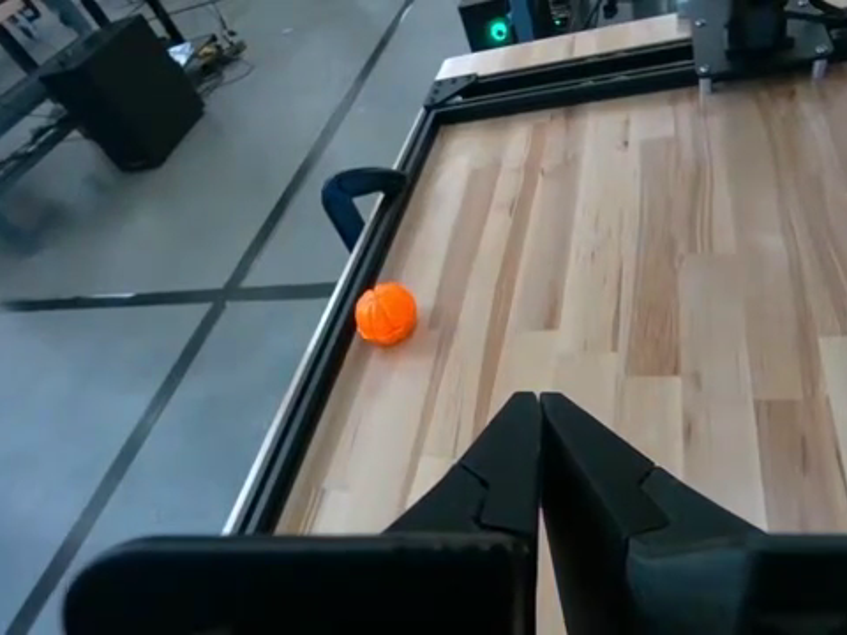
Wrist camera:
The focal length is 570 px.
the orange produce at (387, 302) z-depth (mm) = 469
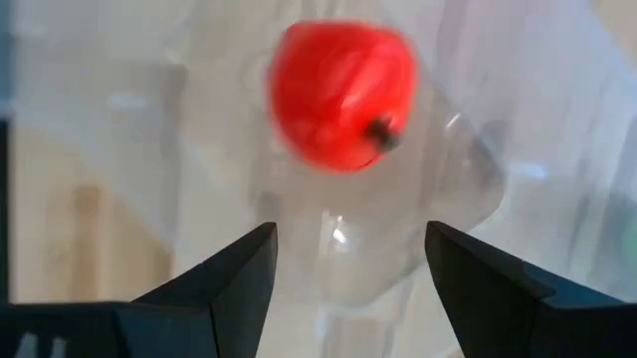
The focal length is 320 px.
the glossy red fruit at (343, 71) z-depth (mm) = 100
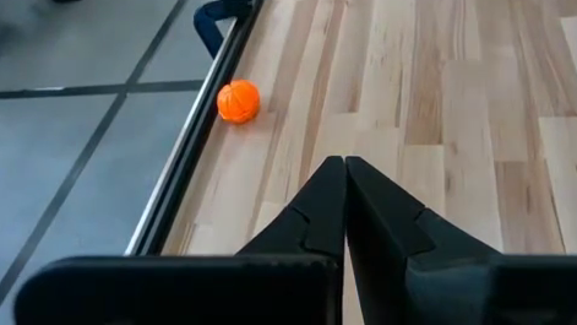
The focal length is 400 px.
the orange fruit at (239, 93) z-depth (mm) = 469
